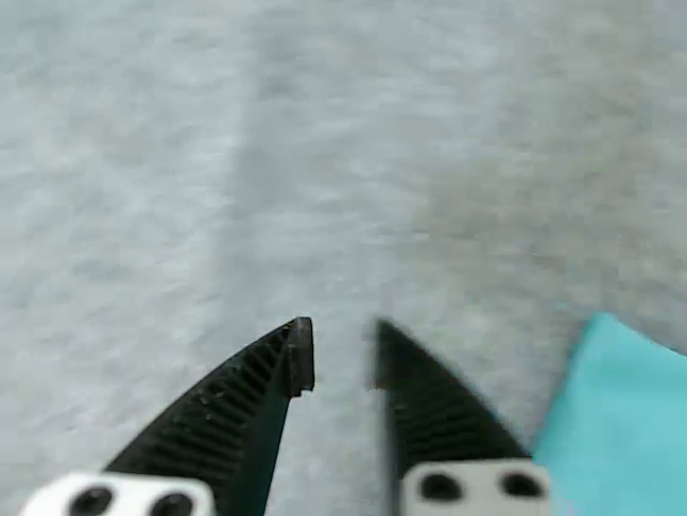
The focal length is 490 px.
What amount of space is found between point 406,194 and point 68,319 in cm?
14.8

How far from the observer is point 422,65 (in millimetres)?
201

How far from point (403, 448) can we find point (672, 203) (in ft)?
0.61

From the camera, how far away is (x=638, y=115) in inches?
8.01

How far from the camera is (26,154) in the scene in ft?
0.66

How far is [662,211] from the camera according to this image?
20.5 cm

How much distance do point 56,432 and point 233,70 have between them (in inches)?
6.57

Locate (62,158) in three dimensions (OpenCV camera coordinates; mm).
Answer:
(-108, -38, 199)

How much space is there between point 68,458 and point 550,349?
209 millimetres

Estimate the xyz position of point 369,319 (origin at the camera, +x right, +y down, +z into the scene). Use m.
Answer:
(0.016, 0.028, 0.205)

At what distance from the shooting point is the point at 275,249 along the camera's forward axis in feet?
0.66

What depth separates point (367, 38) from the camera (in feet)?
0.66

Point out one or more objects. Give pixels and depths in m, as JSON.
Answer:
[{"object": "turquoise shirt", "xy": [624, 398], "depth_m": 0.211}]

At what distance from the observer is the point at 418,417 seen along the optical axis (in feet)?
0.30

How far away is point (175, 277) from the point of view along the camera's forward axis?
20.0cm
